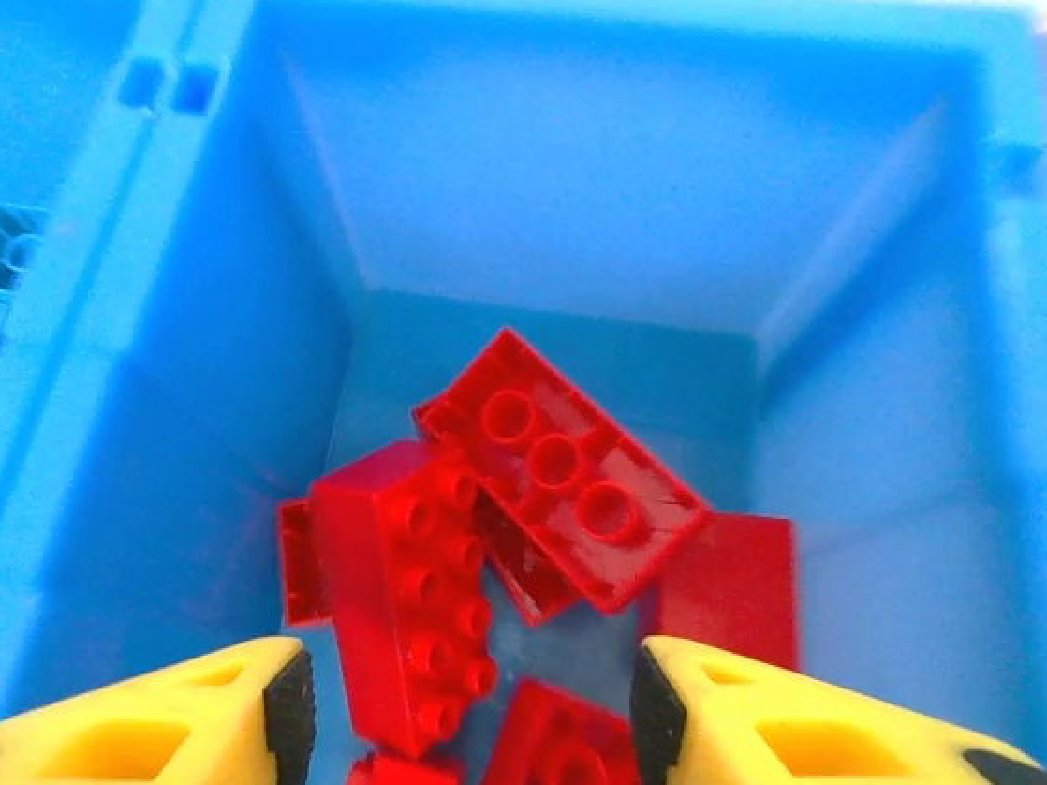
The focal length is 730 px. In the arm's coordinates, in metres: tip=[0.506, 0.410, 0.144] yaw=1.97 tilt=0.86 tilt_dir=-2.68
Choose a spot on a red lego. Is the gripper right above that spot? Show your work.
Red lego: at (605, 512)
Going straight down, the gripper lands at: (498, 686)
Offset right in the image ≈ 0.025 m
Offset up in the image ≈ 0.035 m
Image right, in the arm's axes = (cos(yaw), sin(yaw)) = (cos(1.97), sin(1.97)) = (-0.389, 0.921)
Image up, in the arm's axes = (-sin(yaw), cos(yaw)) = (-0.921, -0.389)
Move = offset right · image right + offset up · image up = 0.025 · (-0.389, 0.921) + 0.035 · (-0.921, -0.389) = (-0.042, 0.009) m
Goal = tip + move = (0.506, 0.410) + (-0.042, 0.009) = (0.464, 0.419) m
Distance to move = √((-0.042)² + 0.009²) = 0.043 m
Lined up (within 0.02 m)? 0.043 ≥ 0.02, so no
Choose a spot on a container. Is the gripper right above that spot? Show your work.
Container: at (759, 212)
Going straight down, the gripper lands at: (498, 686)
Offset right in the image ≈ 0.064 m
Offset up in the image ≈ 0.102 m
Image right, in the arm's axes = (cos(yaw), sin(yaw)) = (cos(1.97), sin(1.97)) = (-0.389, 0.921)
Image up, in the arm's axes = (-sin(yaw), cos(yaw)) = (-0.921, -0.389)
Move = offset right · image right + offset up · image up = 0.064 · (-0.389, 0.921) + 0.102 · (-0.921, -0.389) = (-0.119, 0.019) m
Goal = tip + move = (0.506, 0.410) + (-0.119, 0.019) = (0.387, 0.429) m
Distance to move = √((-0.119)² + 0.019²) = 0.121 m
Lined up (within 0.02 m)? 0.121 ≥ 0.02, so no
